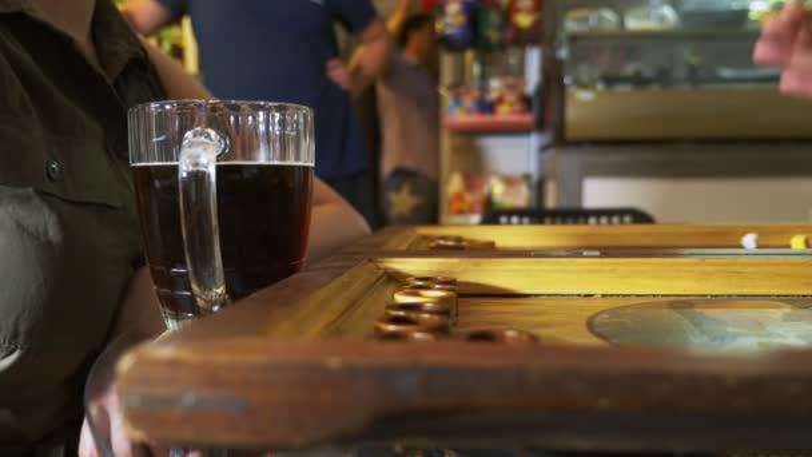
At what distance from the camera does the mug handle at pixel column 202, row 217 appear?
Approximately 54.8 cm.
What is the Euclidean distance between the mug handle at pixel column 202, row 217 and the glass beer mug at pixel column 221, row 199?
Approximately 6.1 cm.
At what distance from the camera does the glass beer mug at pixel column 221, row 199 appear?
Approximately 60.9 cm.
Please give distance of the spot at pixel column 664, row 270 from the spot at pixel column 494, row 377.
Approximately 31.6 cm.
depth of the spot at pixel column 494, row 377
Approximately 42.2 cm.
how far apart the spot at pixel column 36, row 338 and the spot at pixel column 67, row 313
Approximately 2.6 cm.
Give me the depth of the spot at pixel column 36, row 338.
Approximately 69.4 cm.
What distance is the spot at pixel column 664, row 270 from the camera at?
Approximately 70.6 cm.
